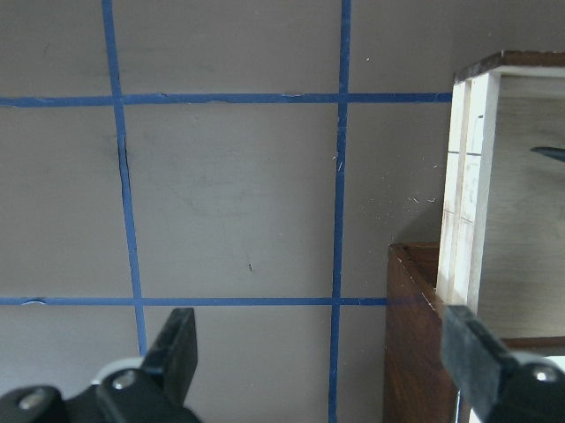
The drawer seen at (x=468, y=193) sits 31cm from the camera.
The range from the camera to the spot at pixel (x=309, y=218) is 47cm.
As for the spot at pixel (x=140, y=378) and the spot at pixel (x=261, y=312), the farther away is the spot at pixel (x=261, y=312).
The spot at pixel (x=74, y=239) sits 47cm from the camera.
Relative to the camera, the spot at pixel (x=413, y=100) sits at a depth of 44cm.
